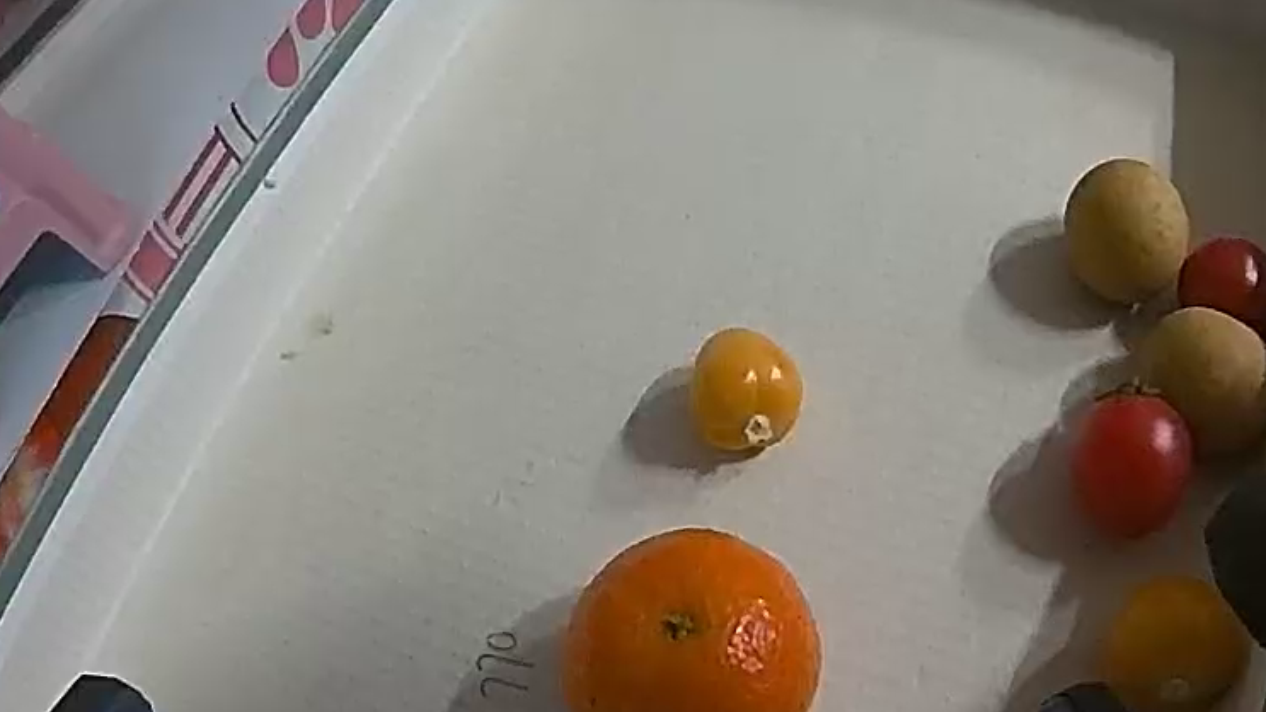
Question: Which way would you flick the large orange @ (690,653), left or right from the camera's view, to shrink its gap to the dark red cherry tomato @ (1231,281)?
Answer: Right.

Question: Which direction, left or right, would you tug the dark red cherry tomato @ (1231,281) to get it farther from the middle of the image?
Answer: Right.

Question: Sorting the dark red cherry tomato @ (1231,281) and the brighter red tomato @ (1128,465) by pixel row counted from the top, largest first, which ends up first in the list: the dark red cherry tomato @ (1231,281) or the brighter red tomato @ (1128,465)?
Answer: The brighter red tomato.

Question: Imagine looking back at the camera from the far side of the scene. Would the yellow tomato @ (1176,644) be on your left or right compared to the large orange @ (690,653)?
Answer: Left.

